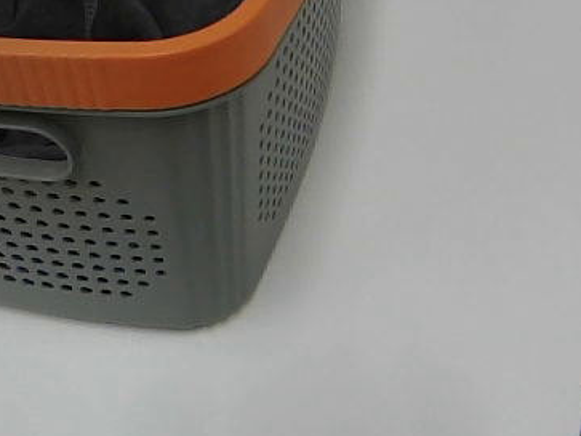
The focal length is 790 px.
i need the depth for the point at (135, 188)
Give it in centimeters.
32.9

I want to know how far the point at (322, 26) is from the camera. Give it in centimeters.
43.7

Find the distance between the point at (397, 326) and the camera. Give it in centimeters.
42.7

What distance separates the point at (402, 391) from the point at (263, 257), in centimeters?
10.3

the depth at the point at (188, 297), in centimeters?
39.4

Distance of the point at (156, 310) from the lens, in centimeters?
40.4

